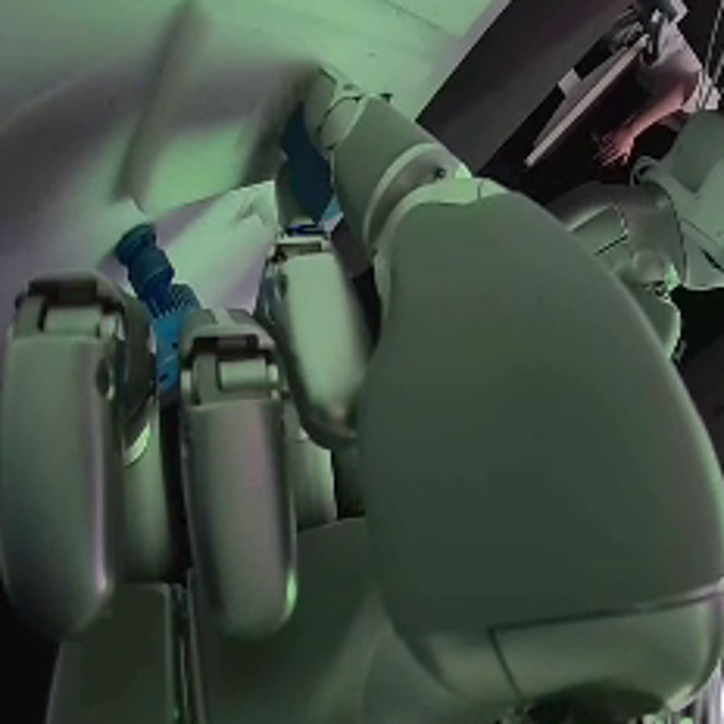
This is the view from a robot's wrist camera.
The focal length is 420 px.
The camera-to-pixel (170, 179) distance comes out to 10.0 centimeters.
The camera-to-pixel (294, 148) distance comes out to 12.0 centimeters.
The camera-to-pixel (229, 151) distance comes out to 11.0 centimeters.
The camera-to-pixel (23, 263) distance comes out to 8.8 centimeters.
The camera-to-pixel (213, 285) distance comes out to 20.2 centimeters.
